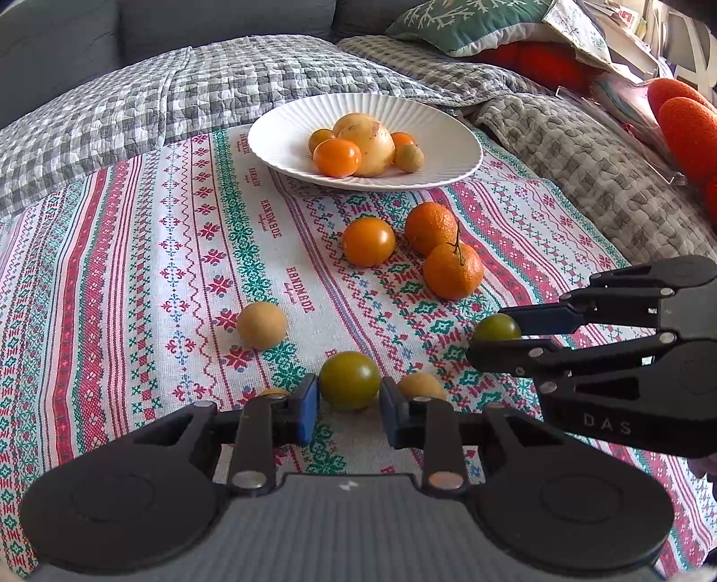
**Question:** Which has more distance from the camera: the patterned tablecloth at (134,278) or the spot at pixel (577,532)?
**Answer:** the patterned tablecloth at (134,278)

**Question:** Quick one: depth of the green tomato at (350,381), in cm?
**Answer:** 14.2 cm

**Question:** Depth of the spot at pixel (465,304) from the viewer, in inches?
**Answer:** 8.2 in

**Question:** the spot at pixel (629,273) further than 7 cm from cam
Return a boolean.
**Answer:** true

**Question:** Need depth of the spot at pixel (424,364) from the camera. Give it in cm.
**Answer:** 18.1 cm

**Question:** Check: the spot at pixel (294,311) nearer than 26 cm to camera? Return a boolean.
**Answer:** true

